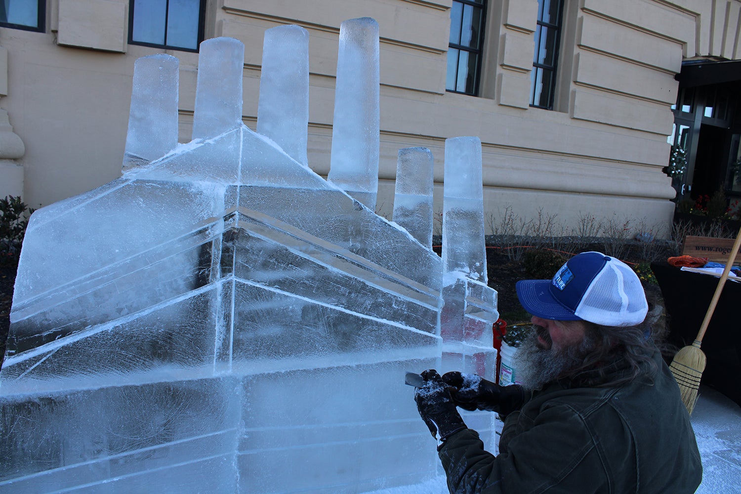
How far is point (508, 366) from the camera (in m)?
3.094
